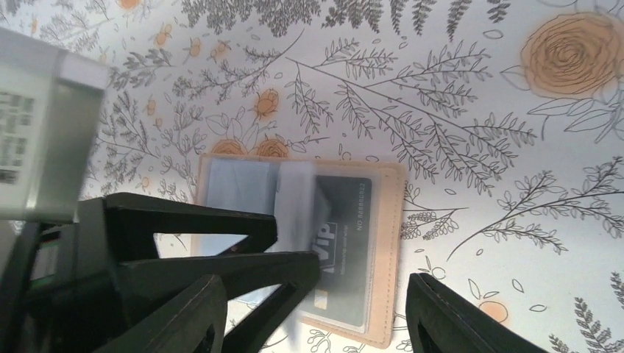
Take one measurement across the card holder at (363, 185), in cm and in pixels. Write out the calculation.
Real size ≈ 5.2 cm
Edges: (313, 248), (397, 256)
Apparent size = sqrt((397 - 313)^2 + (256 - 248)^2) = 84 px
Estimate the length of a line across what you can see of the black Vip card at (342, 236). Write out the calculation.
Real size ≈ 8.9 cm
Edges: (332, 320), (350, 177)
Apparent size = sqrt((350 - 332)^2 + (320 - 177)^2) = 144 px
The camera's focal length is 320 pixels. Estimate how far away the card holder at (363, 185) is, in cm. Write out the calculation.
Depth = focal length * real size / apparent size = 320 * 5.2 / 84 = 19.8 cm
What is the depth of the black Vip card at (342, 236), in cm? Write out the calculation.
Depth = focal length * real size / apparent size = 320 * 8.9 / 144 = 19.8 cm
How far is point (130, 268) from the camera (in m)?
0.09
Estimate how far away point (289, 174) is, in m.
0.21
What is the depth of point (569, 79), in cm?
14.7
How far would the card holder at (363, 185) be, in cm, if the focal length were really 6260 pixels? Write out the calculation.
Depth = focal length * real size / apparent size = 6260 * 5.2 / 84 = 387.5 cm
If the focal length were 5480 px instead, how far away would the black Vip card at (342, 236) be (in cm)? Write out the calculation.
Depth = focal length * real size / apparent size = 5480 * 8.9 / 144 = 338.7 cm
